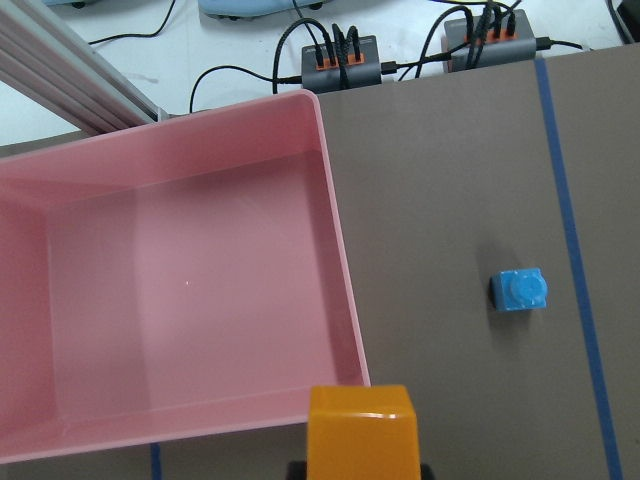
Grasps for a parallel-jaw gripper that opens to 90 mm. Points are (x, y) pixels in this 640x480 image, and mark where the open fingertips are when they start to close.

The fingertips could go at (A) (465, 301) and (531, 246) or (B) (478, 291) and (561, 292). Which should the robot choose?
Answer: B

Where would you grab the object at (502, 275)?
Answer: [[508, 256], [528, 323]]

